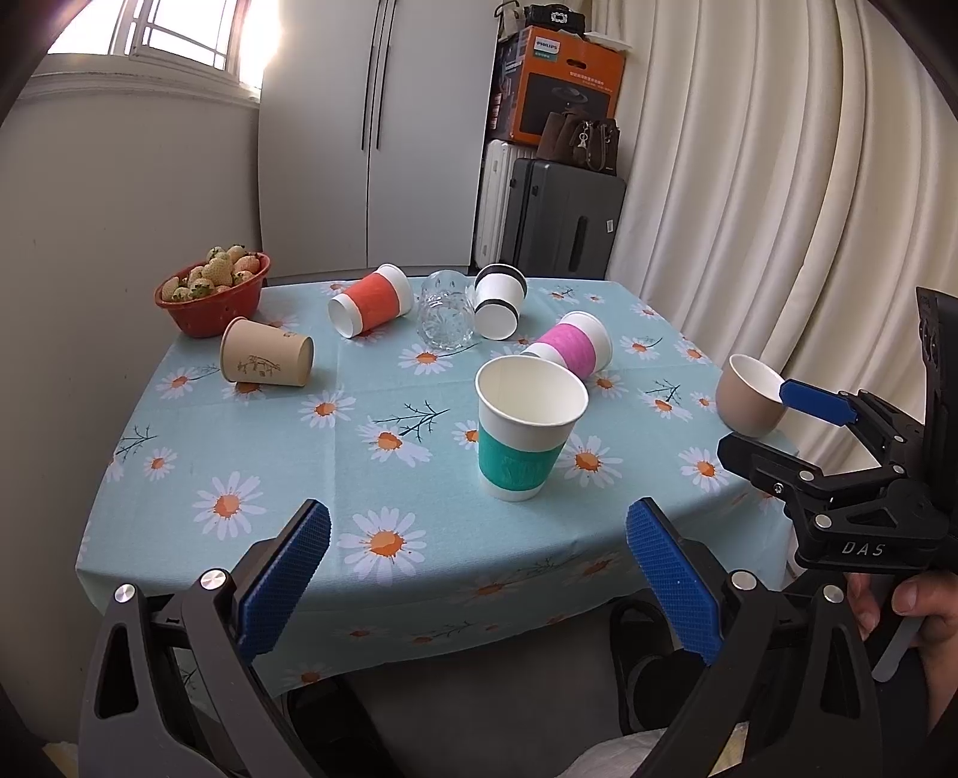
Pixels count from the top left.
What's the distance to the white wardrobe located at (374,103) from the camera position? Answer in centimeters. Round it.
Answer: 113 cm.
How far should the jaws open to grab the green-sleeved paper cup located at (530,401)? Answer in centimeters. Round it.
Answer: 6 cm.
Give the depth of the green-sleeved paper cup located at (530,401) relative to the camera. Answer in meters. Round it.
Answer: 0.28 m.
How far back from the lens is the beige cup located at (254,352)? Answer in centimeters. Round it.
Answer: 31 cm.
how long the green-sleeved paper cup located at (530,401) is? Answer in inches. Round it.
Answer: 4 in.
